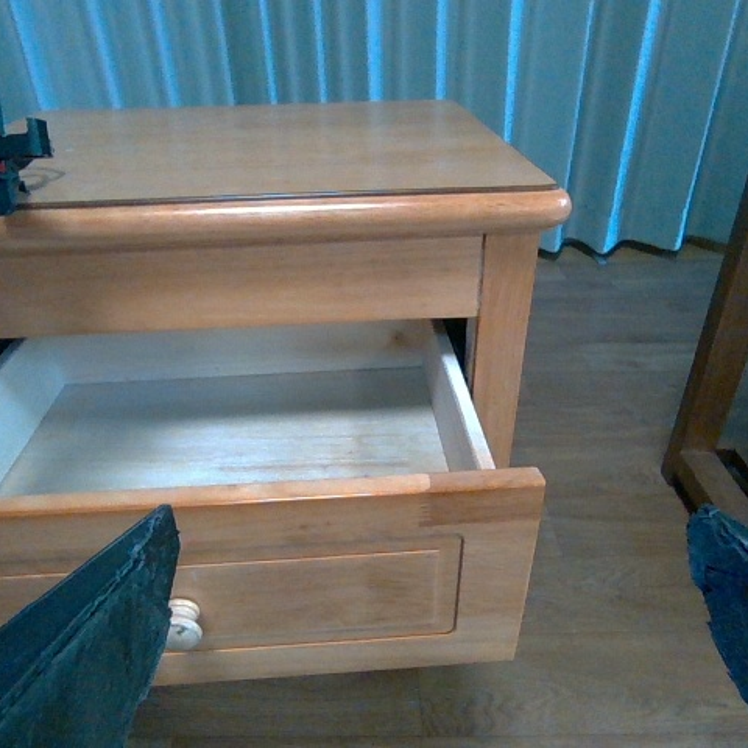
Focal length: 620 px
the drawer at 359,538 L/R of the fingertips ... Left
Hand cam up/down from the gripper's centerline for the drawer at 359,538 ... Down
end effector to the drawer at 359,538 axial ... 15.2cm
